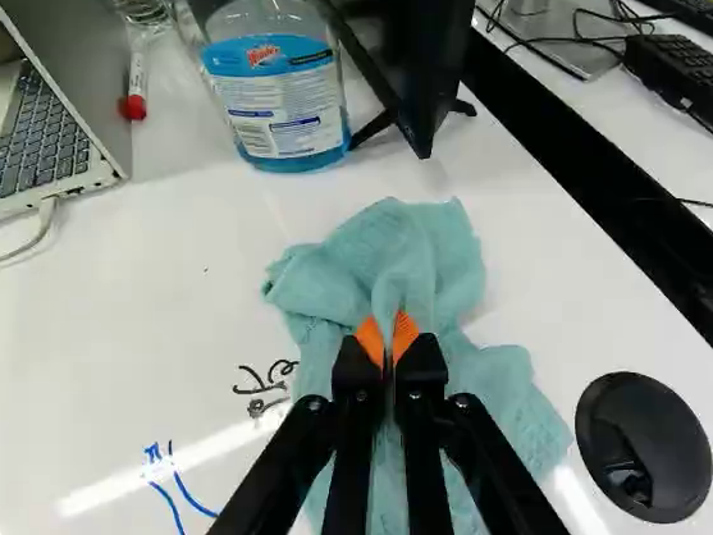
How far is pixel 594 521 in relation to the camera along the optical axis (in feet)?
0.53

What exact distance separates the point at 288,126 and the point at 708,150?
0.44m

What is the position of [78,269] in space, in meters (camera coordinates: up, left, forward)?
(-0.002, 0.233, 0.281)

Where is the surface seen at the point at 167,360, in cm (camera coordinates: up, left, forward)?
(-6.7, 13.6, 23.6)

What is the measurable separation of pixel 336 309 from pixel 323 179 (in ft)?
0.51

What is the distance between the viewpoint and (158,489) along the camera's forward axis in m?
0.20

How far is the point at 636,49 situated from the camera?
342mm

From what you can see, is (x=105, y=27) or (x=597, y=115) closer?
(x=597, y=115)

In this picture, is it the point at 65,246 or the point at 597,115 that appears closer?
the point at 65,246

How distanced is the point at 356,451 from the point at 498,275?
19.1cm

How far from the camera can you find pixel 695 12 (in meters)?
0.39

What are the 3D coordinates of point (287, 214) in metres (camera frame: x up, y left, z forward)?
(0.049, 0.063, 0.295)

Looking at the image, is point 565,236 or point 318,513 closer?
point 318,513

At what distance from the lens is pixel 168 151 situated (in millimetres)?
348

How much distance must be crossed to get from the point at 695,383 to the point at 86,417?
0.42 meters

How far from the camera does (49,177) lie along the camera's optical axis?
1.060 feet

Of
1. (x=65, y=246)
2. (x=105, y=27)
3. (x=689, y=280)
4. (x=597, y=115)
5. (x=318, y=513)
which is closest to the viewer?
(x=318, y=513)

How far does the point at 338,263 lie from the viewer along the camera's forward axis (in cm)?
22.2

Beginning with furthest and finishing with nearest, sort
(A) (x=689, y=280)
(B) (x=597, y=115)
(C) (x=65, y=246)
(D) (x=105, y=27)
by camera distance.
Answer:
(D) (x=105, y=27)
(B) (x=597, y=115)
(C) (x=65, y=246)
(A) (x=689, y=280)

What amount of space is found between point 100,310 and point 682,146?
576 millimetres

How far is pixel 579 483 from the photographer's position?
0.17 meters

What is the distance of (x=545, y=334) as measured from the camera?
21.7 centimetres

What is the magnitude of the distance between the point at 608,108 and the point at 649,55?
0.323ft
